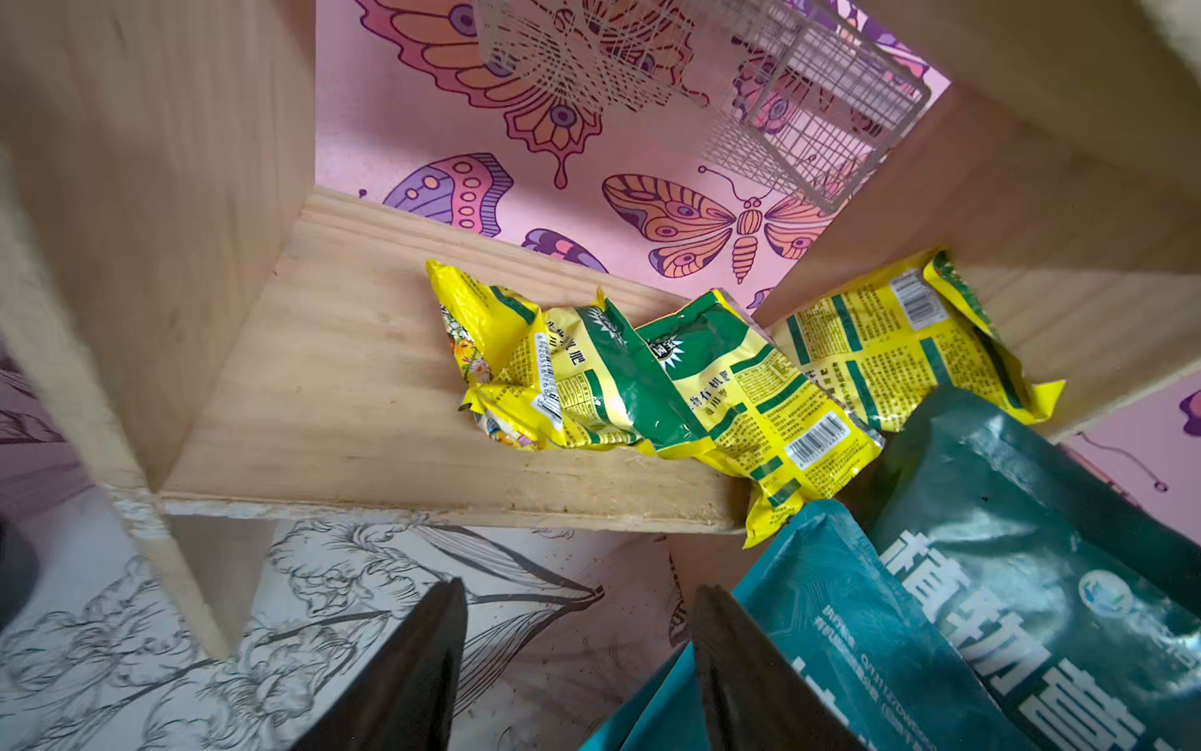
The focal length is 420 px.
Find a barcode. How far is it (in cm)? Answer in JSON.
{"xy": [823, 436], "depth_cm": 24.3}
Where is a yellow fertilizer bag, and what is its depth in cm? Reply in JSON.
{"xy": [898, 337], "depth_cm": 25.3}
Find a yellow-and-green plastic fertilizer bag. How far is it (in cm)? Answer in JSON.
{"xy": [548, 366], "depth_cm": 16.6}
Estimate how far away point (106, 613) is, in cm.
26.0
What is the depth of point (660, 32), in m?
0.36
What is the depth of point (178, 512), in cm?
14.1
